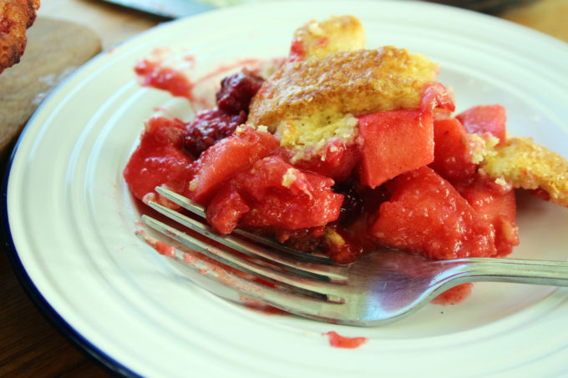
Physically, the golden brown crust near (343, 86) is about 6 centimeters in length.
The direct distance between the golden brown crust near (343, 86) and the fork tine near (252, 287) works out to 6 centimeters.
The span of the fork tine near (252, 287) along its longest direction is 6 centimeters.
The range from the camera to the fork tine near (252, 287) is 19 centimeters.
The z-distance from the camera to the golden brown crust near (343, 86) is 20 centimeters.
